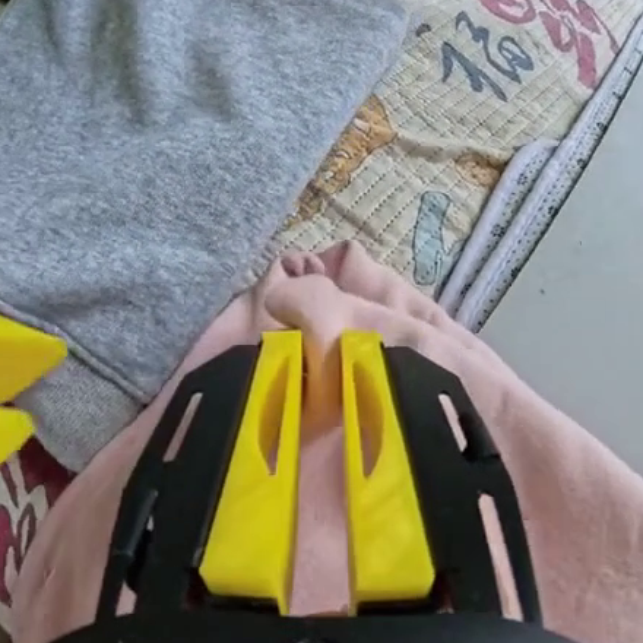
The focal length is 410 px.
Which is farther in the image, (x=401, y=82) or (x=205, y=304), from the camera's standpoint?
(x=401, y=82)

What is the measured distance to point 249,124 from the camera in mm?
329

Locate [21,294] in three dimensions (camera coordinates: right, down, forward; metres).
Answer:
(-0.217, -0.022, 0.253)

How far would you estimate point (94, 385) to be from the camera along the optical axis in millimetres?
289

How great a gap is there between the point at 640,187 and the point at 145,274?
551 mm

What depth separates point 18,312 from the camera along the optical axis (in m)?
0.252

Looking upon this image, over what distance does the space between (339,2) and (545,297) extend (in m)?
0.376

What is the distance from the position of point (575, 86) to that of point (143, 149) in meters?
0.599

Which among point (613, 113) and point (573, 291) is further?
point (613, 113)

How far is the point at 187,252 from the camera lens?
0.992 feet

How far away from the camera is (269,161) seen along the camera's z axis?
33.2cm

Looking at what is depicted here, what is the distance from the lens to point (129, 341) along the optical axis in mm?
290

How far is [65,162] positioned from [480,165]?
1.461ft

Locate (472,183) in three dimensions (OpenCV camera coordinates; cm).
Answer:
(17.7, -16.4, 45.5)

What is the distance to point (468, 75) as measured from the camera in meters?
0.494

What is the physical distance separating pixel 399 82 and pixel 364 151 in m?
0.129

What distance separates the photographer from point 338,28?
1.216 ft

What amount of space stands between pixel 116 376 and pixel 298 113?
27.1cm

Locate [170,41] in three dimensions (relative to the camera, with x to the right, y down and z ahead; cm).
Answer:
(-15.0, -28.0, 34.6)

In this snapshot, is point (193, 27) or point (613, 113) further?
point (613, 113)

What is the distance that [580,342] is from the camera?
342 mm
